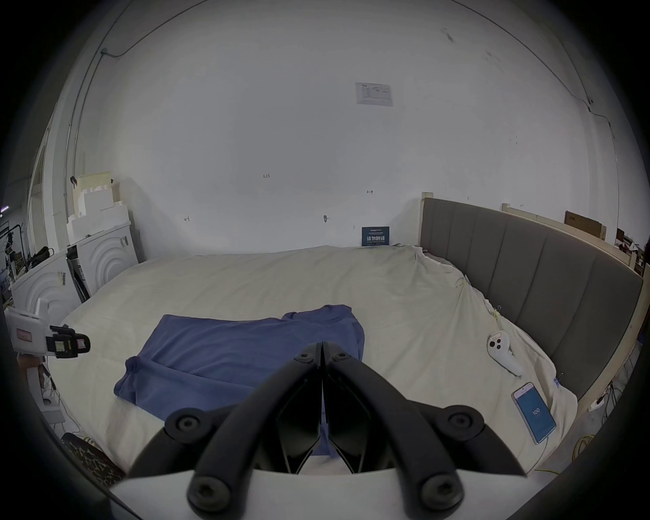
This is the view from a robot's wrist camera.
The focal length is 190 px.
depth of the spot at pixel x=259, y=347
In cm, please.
41.8 centimetres

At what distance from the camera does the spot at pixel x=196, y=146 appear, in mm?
945 millimetres

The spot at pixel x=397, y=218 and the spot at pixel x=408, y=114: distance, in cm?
68.3 centimetres

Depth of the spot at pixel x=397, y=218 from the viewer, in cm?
113.2 centimetres

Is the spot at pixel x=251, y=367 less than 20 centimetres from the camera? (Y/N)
N

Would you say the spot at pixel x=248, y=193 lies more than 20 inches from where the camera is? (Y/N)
Y

